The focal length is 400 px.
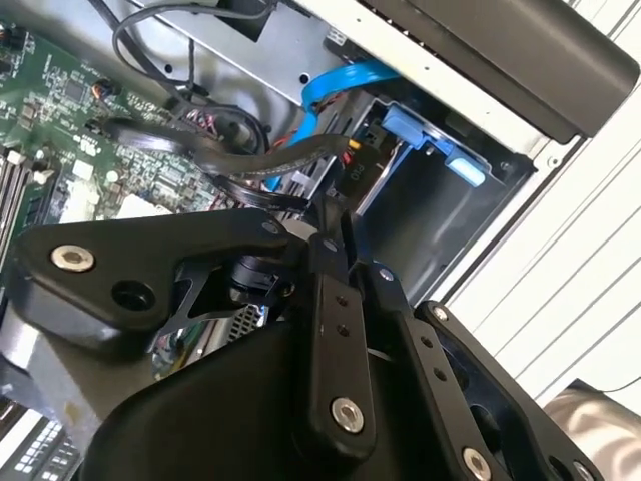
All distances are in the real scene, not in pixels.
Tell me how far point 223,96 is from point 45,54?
0.405 ft

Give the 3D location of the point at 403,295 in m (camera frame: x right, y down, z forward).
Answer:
(0.025, 0.017, 0.121)

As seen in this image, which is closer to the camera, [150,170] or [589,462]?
[589,462]

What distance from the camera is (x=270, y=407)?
2.75 inches

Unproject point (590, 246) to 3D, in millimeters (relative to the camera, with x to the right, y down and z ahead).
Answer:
(239, 6, 347)

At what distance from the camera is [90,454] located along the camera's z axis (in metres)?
0.053

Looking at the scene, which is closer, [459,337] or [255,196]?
[459,337]

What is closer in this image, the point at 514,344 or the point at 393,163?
the point at 393,163

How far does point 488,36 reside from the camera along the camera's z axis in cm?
13.2

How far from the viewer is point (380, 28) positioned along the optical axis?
0.433 feet

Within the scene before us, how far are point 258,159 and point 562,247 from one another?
319 mm

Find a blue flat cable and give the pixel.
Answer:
[341,81]

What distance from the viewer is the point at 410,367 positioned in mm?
86

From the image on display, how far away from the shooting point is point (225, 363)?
7.4 centimetres

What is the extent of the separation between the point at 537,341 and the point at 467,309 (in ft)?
0.277

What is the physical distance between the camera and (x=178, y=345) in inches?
12.06

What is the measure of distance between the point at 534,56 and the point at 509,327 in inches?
12.18

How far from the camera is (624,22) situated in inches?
10.86
